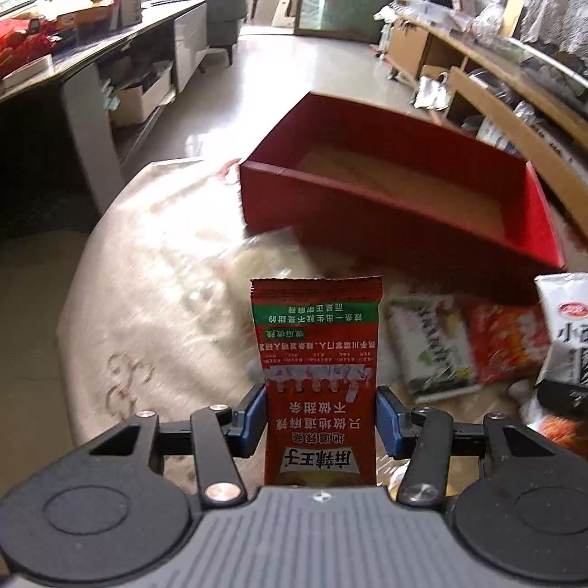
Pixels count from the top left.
**Question:** Hmm, which would you say is smaller in real life, the open red box at [376, 217] or the red snack packet?
**Answer:** the red snack packet

**Question:** Compared with the red snack packet, is the open red box at [376, 217] closer to the camera or farther from it?
**Answer:** farther

**Question:** Up or down: where is the red snack packet in the image relative to the open red box at [376, 217]?
**Answer:** down

